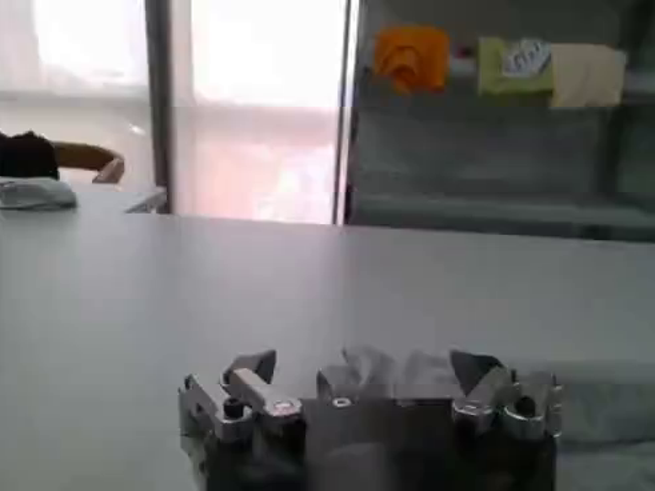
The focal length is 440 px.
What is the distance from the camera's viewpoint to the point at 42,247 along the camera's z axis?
0.491m

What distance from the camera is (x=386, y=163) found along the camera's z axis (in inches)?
59.71

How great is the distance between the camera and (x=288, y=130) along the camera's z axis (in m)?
1.688

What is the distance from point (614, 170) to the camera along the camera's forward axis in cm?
146.1

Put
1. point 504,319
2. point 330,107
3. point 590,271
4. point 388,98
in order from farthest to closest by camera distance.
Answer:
1. point 330,107
2. point 388,98
3. point 590,271
4. point 504,319

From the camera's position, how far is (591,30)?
1.425m

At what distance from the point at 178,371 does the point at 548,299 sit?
0.356m

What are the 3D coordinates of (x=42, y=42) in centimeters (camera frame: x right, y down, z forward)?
(-104.9, -74.8, 164.4)

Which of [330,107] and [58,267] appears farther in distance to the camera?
[330,107]

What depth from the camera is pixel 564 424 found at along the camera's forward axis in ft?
0.828

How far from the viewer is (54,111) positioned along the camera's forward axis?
67.56 inches

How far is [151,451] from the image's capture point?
221 millimetres

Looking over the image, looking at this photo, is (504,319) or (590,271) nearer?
(504,319)

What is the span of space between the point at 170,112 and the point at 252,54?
38.9cm

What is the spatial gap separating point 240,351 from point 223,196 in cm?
153.5

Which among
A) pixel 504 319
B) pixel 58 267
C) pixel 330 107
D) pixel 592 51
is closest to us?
pixel 504 319

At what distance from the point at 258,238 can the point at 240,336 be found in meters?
0.254

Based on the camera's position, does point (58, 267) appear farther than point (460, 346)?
Yes

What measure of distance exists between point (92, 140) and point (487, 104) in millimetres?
1486

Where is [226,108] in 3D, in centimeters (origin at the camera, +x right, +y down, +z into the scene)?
(-38.4, -51.9, 168.6)

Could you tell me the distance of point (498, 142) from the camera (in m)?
1.502

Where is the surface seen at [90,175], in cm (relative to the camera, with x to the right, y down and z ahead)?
(-90.1, -26.6, 169.2)

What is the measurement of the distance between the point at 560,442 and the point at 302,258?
1.082ft
